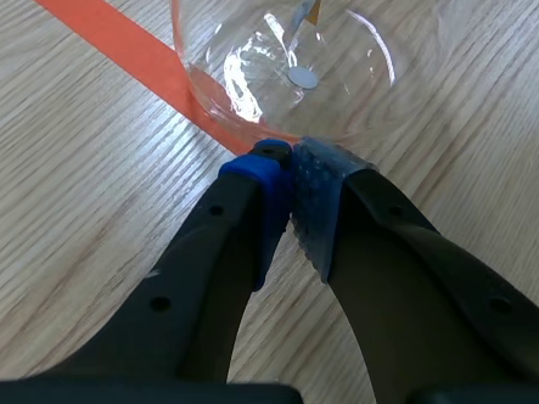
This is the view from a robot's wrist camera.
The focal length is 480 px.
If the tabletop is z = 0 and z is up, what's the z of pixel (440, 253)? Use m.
Relative to the tabletop, the height of pixel (440, 253) is 0.076 m.
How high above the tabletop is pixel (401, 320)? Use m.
Relative to the tabletop, the height of pixel (401, 320) is 0.064 m.
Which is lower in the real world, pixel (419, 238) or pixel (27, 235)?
Of pixel (419, 238) and pixel (27, 235), pixel (27, 235) is lower.
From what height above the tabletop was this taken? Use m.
The camera is 0.152 m above the tabletop.
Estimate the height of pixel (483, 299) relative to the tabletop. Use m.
Measured up from the tabletop, pixel (483, 299) is at 0.082 m.
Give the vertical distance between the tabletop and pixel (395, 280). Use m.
Relative to the tabletop, the height of pixel (395, 280) is 0.067 m.
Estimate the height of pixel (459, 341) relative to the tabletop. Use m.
Measured up from the tabletop, pixel (459, 341) is at 0.081 m.
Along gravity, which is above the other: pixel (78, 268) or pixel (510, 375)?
Of pixel (78, 268) and pixel (510, 375), pixel (510, 375) is higher.
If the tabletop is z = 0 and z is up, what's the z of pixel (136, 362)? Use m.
Measured up from the tabletop, pixel (136, 362) is at 0.089 m.
